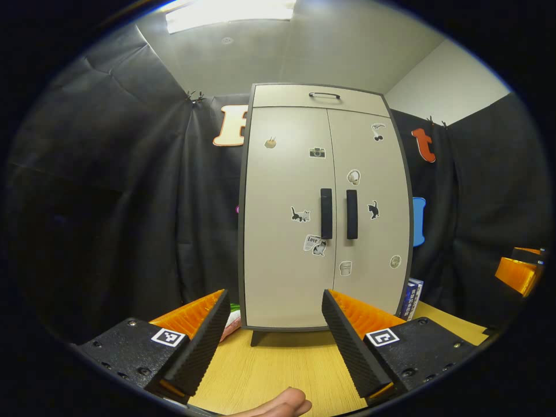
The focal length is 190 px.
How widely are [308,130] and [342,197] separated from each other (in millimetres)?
247

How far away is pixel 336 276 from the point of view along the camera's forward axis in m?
0.455

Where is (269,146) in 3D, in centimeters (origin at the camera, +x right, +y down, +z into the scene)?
(-2.4, -20.3, 50.4)

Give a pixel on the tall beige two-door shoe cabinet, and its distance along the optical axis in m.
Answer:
(323, 208), 0.462 m

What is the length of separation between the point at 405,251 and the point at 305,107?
1.978 feet

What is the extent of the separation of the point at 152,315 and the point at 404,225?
1021 millimetres

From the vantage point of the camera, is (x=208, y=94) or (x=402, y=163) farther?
(x=208, y=94)

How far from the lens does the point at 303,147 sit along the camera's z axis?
50.0 cm

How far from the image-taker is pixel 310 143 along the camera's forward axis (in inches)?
19.71

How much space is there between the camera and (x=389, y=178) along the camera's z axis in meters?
0.478

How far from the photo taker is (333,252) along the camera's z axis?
46.3 cm

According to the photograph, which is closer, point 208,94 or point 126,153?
point 126,153

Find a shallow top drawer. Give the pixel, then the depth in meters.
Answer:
[320,98], 0.534 meters

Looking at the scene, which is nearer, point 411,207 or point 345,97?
point 411,207

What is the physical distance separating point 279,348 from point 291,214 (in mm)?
529

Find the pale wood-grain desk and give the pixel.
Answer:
[277,365]

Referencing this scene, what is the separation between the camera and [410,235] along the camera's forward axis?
0.451 metres

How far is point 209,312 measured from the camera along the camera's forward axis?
0.332 ft

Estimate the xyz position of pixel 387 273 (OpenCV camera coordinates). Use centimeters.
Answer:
(32.4, 21.7, 44.7)

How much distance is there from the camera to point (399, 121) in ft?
2.594
